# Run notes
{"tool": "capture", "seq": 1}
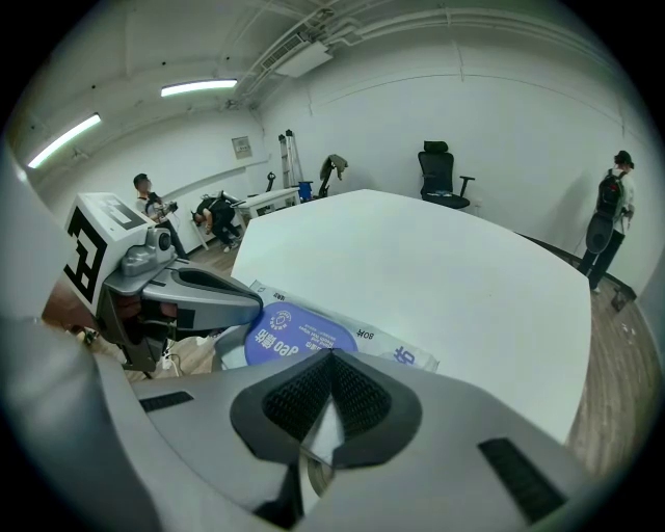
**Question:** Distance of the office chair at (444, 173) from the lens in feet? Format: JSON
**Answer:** {"value_ft": 5.3}

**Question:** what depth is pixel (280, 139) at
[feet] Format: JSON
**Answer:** {"value_ft": 8.9}

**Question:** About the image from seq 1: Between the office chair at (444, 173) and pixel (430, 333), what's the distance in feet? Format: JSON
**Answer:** {"value_ft": 8.0}

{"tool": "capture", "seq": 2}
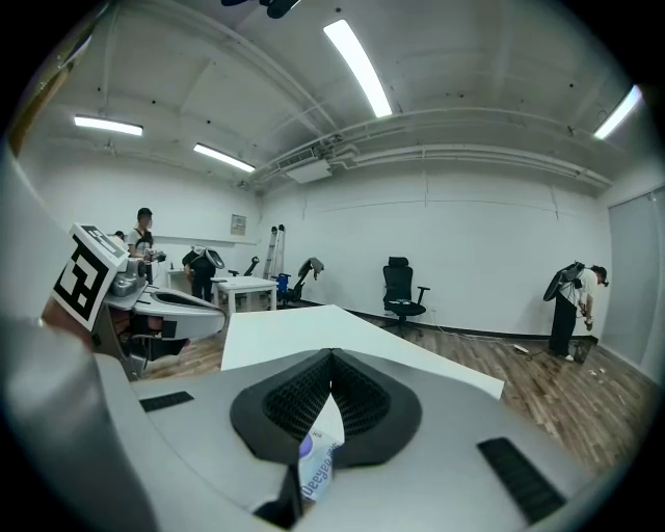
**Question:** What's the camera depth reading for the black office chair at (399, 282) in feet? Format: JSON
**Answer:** {"value_ft": 7.8}

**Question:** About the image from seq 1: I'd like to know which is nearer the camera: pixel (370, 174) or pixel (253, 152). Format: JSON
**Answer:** {"value": "pixel (370, 174)"}

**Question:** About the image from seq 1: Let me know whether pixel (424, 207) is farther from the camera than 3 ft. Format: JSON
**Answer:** {"value": false}

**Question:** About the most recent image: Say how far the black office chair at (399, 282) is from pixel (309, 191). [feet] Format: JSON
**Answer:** {"value_ft": 9.2}

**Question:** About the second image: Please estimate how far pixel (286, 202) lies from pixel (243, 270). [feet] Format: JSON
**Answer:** {"value_ft": 7.1}

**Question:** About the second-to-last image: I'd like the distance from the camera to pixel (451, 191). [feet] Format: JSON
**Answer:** {"value_ft": 5.7}

